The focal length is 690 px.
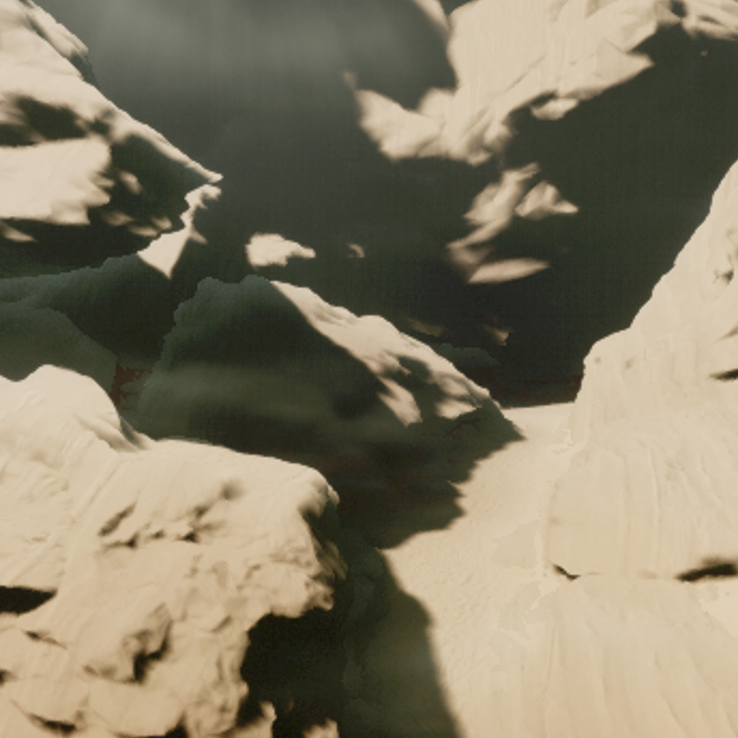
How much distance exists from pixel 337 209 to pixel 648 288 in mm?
32515

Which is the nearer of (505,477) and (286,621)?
(286,621)

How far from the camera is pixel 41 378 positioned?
27036 mm

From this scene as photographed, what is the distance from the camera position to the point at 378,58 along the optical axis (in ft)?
262

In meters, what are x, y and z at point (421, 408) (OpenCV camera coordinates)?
(3.31, 2.57, 41.43)

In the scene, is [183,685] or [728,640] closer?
[183,685]

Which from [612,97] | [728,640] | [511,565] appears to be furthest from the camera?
[612,97]

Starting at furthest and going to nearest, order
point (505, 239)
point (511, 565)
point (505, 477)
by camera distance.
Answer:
point (505, 239)
point (505, 477)
point (511, 565)

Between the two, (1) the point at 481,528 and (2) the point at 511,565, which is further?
(1) the point at 481,528

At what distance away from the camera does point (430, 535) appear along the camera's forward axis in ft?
105

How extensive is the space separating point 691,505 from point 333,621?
13409 mm

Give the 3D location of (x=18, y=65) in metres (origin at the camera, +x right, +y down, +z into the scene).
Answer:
(-16.83, -14.44, 37.28)

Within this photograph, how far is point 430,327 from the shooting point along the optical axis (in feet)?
222

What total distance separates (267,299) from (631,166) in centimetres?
4284

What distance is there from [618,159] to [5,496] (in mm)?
63319

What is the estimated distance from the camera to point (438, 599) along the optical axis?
2663 cm

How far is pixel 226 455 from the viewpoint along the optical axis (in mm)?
28055

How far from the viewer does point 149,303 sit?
58221 mm

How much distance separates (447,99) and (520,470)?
47886 millimetres

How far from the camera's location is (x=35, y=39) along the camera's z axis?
3840 centimetres

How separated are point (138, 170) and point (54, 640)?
26.3 meters

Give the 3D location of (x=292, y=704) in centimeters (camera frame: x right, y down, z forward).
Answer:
(-197, 882, 1728)

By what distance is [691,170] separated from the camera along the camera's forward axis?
223 ft
